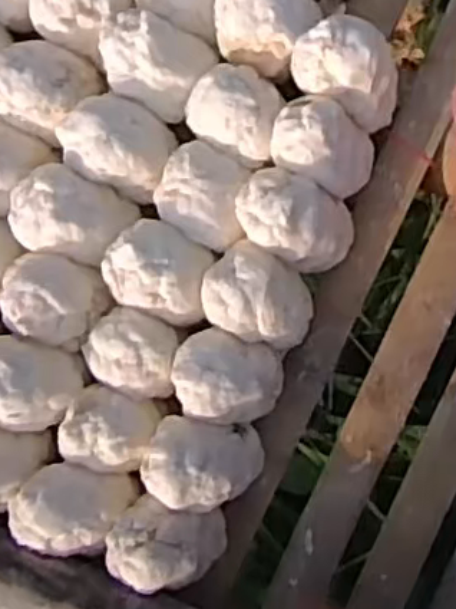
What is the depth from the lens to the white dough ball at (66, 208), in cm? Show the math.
Edge pixels: (12, 190), (114, 240)
Physical size across the view ≈ 8.7 cm
Apparent size = √((114 − 12)² + (240 − 190)²) = 114 px
Focal length ≈ 850 px
Depth = focal length × physical size / apparent size = 850 × 8.7 / 114 = 64.9 cm
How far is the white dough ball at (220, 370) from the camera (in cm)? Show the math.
Edge pixels: (171, 376), (283, 376)
Physical size across the view ≈ 8.6 cm
Apparent size = 283 − 171 = 112 px
Depth = focal length × physical size / apparent size = 850 × 8.6 / 112 = 65.3 cm
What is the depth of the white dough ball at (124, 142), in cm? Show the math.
Edge pixels: (63, 118), (163, 168)
Physical size across the view ≈ 8.6 cm
Apparent size = √((163 − 63)² + (168 − 118)²) = 112 px
Depth = focal length × physical size / apparent size = 850 × 8.6 / 112 = 65.3 cm
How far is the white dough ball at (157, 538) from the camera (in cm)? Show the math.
Edge pixels: (105, 543), (226, 543)
Physical size across the view ≈ 9.0 cm
Apparent size = 226 − 105 = 121 px
Depth = focal length × physical size / apparent size = 850 × 9.0 / 121 = 63.2 cm
